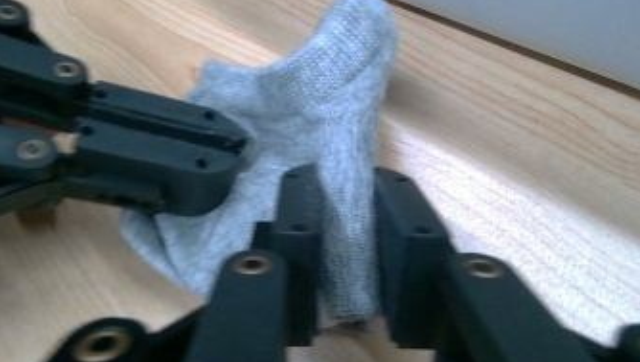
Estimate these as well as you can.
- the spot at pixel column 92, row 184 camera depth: 9.8 cm
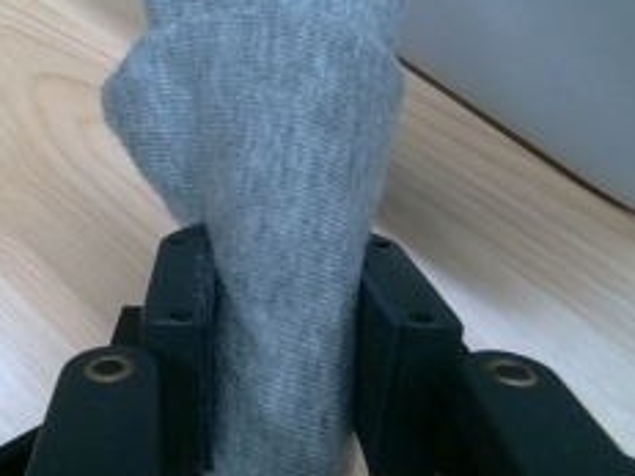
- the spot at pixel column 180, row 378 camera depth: 7.1 cm
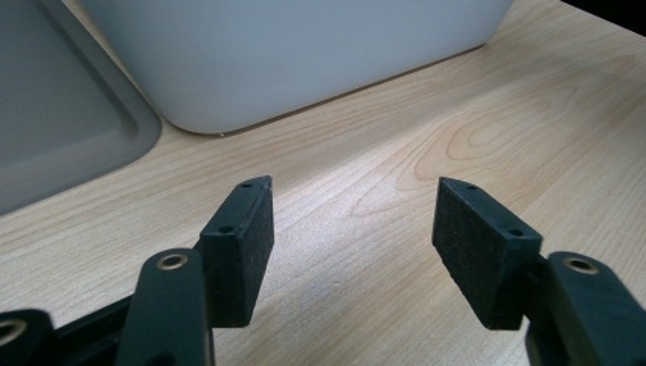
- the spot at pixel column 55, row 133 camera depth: 15.0 cm
